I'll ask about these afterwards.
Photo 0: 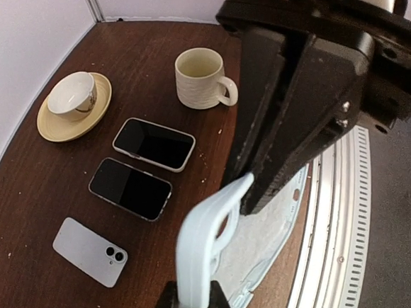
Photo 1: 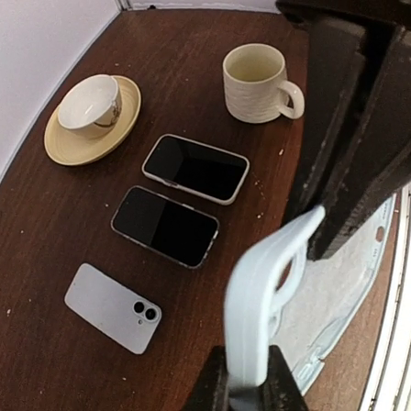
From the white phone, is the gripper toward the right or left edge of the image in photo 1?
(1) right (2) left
(1)
